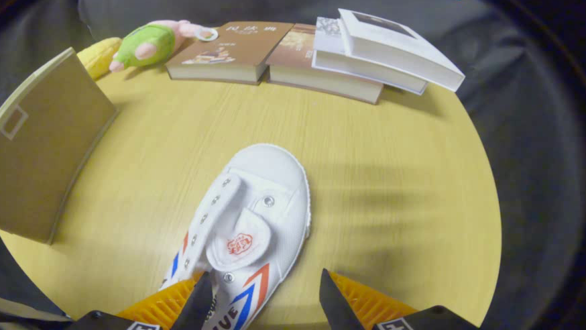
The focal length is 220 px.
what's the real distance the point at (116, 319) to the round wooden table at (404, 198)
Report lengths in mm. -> 267 millimeters.
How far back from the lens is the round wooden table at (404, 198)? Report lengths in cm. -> 22.0 centimeters.
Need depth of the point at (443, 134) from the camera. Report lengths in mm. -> 287 millimeters.
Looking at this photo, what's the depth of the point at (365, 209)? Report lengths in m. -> 0.211 meters.
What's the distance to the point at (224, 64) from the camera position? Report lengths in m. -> 0.286 meters.
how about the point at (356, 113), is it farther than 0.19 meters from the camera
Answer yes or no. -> Yes.
